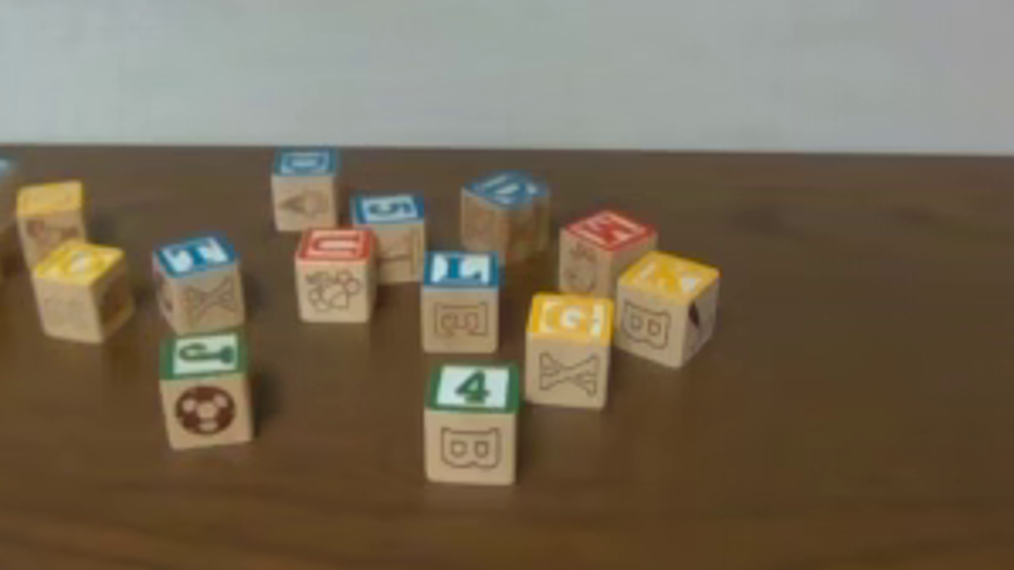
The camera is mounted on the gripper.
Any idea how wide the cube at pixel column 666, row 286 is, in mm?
roughly 38 millimeters
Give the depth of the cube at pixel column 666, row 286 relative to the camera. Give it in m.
It's roughly 0.420 meters from the lens.
